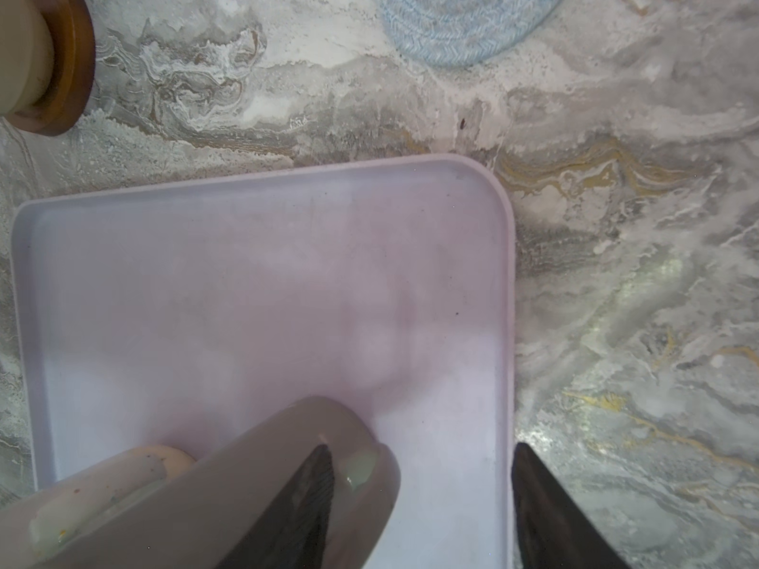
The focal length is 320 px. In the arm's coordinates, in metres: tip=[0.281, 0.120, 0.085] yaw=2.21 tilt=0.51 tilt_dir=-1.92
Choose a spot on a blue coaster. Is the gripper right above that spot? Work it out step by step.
Blue coaster: at (447, 32)
Where the gripper would land: (460, 381)
Offset right in the picture: about -0.007 m
Offset up in the picture: about 0.158 m
Picture right, in the arm's axes = (cos(yaw), sin(yaw)) = (cos(2.21), sin(2.21)) = (-0.597, 0.803)
Picture up, in the arm's axes = (-sin(yaw), cos(yaw)) = (-0.803, -0.597)
Move = offset right * picture right + offset up * picture up = -0.007 * (-0.597, 0.803) + 0.158 * (-0.803, -0.597) = (-0.123, -0.100) m
Target = tip + move = (0.281, 0.120) + (-0.123, -0.100) = (0.158, 0.020) m
Distance to move = sqrt((-0.123)^2 + (-0.100)^2) = 0.159 m
Lined up (within 0.02 m)? 0.159 >= 0.02, so no
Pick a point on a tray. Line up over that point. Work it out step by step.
Tray: at (212, 301)
Where the gripper would land: (460, 381)
Offset right in the picture: about -0.164 m
Offset up in the picture: about 0.032 m
Picture right, in the arm's axes = (cos(yaw), sin(yaw)) = (cos(2.21), sin(2.21)) = (-0.597, 0.803)
Picture up, in the arm's axes = (-sin(yaw), cos(yaw)) = (-0.803, -0.597)
Move = offset right * picture right + offset up * picture up = -0.164 * (-0.597, 0.803) + 0.032 * (-0.803, -0.597) = (0.072, -0.151) m
Target = tip + move = (0.281, 0.120) + (0.072, -0.151) = (0.353, -0.031) m
Distance to move = sqrt(0.072^2 + (-0.151)^2) = 0.167 m
Lined up before moving (within 0.02 m)? 0.167 >= 0.02, so no
